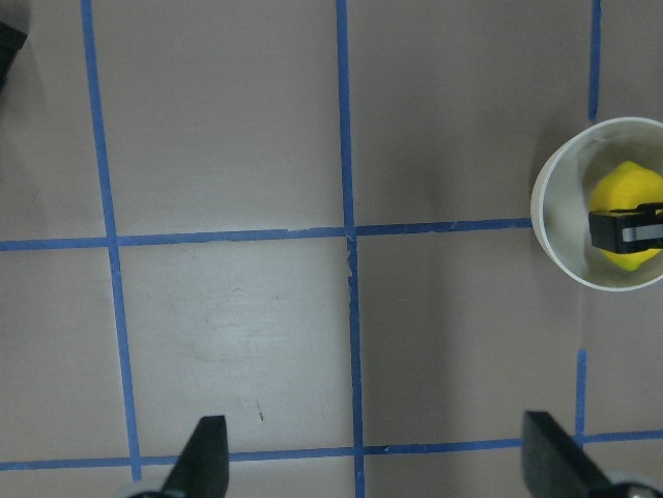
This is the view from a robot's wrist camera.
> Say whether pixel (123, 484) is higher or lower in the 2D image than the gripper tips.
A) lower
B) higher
A) lower
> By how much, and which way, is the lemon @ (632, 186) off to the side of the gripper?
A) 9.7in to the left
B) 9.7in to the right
B) 9.7in to the right
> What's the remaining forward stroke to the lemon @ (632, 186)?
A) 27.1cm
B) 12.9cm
A) 27.1cm
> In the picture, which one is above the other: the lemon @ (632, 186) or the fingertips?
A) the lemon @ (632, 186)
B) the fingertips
A) the lemon @ (632, 186)
